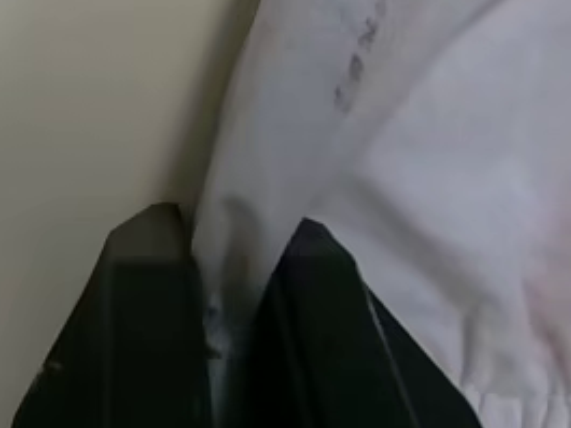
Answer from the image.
4.4cm — is the spot at (89, 207) closer than that to the camera? (Y/N)
Answer: N
distance camera the spot at (54, 216)
Answer: 9.0cm
How far is the spot at (395, 104) from me, looking through this camera?
Answer: 9.2cm
Less than 20cm from the camera: is that where the spot at (289, 87) is? (Y/N)
Answer: Y
